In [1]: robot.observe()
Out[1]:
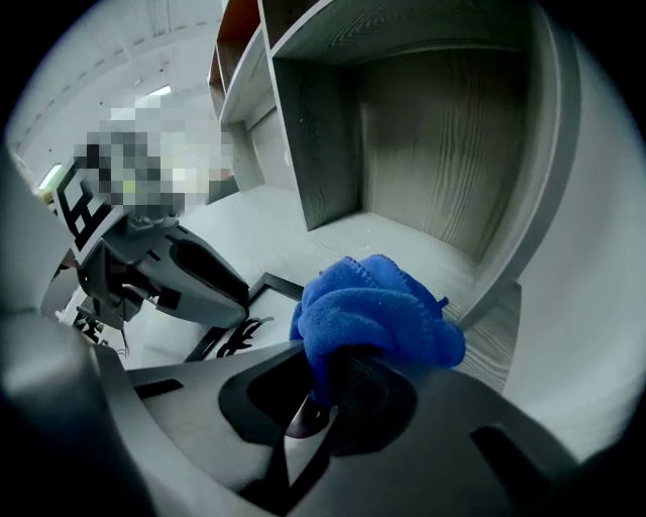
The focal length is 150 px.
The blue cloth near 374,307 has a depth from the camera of 0.090 meters.
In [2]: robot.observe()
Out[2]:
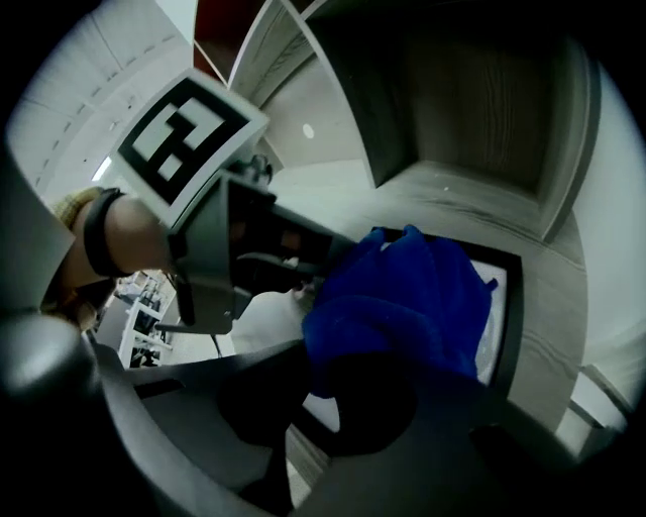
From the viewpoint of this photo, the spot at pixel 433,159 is 0.223 meters away.
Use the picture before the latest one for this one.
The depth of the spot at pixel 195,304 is 0.095 meters.
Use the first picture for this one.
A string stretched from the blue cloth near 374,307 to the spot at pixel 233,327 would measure 0.133 meters.
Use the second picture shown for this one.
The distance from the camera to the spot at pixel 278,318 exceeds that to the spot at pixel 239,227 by 0.089 meters.
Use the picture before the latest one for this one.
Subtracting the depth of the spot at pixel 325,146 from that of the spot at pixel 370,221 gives 0.059 meters.
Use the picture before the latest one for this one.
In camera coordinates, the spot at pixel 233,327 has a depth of 0.131 meters.
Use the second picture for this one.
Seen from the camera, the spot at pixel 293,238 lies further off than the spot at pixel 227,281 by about 0.021 meters.
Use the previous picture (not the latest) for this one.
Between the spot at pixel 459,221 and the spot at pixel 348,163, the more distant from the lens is the spot at pixel 348,163.
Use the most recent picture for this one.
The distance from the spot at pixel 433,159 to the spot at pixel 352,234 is 0.239 meters.
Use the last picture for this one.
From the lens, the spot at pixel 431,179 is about 0.197 meters away.
